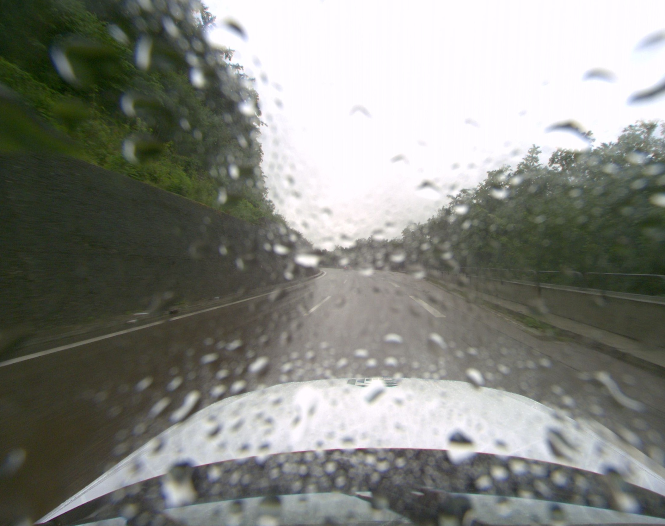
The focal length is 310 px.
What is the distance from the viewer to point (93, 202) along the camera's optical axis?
34.5 feet

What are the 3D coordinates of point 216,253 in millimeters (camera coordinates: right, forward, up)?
(-6115, 17399, 530)

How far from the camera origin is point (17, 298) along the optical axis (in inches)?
300

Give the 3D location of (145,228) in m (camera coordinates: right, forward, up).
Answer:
(-6.90, 12.47, 1.26)

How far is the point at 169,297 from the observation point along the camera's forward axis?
12.5 meters

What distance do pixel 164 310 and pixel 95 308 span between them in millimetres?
1958

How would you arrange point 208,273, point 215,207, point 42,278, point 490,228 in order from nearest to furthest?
1. point 42,278
2. point 208,273
3. point 215,207
4. point 490,228

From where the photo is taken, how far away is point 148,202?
42.9 feet

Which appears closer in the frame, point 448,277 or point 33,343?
point 33,343

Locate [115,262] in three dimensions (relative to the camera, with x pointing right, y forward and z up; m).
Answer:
(-6.82, 10.70, 0.03)

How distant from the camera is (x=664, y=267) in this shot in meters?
9.42

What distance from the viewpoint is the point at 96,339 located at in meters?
7.02

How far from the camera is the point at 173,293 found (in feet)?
41.6

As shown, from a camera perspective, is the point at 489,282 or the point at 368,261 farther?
the point at 368,261

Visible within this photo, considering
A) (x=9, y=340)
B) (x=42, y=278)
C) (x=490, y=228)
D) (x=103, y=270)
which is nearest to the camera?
(x=9, y=340)

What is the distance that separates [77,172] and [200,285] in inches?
238

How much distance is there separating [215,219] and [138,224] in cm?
666

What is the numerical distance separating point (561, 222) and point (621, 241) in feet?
9.19

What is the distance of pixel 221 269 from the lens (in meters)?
17.2

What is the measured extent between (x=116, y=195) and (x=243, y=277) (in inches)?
351

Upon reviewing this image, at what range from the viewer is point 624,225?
1270 centimetres

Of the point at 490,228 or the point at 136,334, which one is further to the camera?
the point at 490,228

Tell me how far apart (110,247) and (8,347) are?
4517 mm
